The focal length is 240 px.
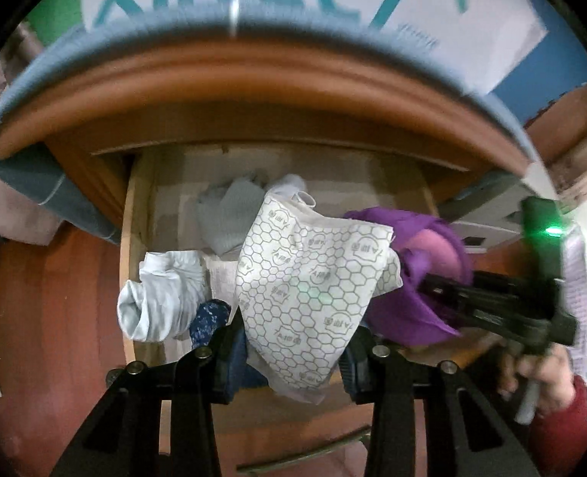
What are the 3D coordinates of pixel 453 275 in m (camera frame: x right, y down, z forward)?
(0.162, 0.036, 0.197)

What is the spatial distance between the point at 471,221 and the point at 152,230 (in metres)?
0.548

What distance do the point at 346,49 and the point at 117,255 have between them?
656mm

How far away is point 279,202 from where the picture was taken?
122 millimetres

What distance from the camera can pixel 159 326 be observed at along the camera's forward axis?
162 mm

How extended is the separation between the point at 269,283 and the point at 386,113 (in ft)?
0.337

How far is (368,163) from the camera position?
0.408 meters

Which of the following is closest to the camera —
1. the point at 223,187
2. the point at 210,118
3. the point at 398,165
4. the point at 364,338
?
the point at 364,338

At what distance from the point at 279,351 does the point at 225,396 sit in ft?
0.133

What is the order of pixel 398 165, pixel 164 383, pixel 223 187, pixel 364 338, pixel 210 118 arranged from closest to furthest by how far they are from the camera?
pixel 164 383 → pixel 364 338 → pixel 210 118 → pixel 223 187 → pixel 398 165

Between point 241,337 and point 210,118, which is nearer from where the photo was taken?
point 241,337

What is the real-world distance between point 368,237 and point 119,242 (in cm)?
33.5

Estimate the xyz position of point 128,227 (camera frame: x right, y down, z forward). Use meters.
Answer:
(-0.162, -0.013, 0.192)

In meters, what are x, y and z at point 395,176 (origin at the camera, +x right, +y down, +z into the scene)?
(0.186, -0.114, 0.395)

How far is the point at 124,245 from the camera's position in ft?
0.611

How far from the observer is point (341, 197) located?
1.202 ft

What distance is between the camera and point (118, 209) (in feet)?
0.667

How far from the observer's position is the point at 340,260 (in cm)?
9.7

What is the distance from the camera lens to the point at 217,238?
0.292 m

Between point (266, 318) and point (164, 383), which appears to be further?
point (266, 318)

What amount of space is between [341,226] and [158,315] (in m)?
0.160

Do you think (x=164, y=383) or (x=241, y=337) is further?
(x=241, y=337)

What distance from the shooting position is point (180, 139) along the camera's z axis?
0.473ft
